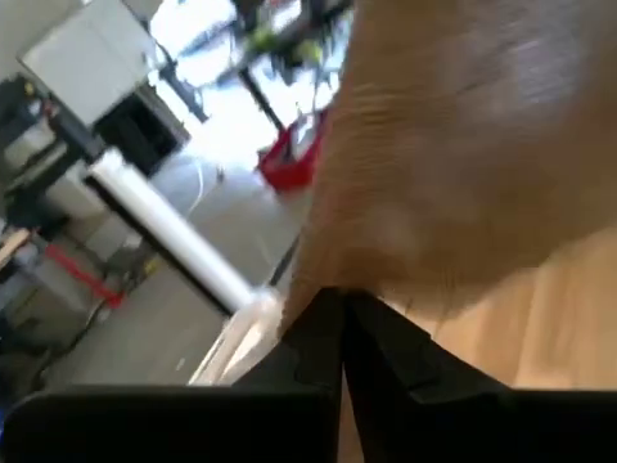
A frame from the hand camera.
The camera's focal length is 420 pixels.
sensor-to-point at (94, 363) distance: 8.3 ft
greater camera distance (the point at (104, 172), the point at (62, 362)): the point at (62, 362)
deeper object, the point at (183, 151) vs the point at (458, 360): the point at (183, 151)
depth at the point at (202, 18): 12.2 ft
the point at (388, 286) camera range: 0.4 ft
Euclidean distance the point at (458, 360) to the point at (104, 172): 5.0 ft
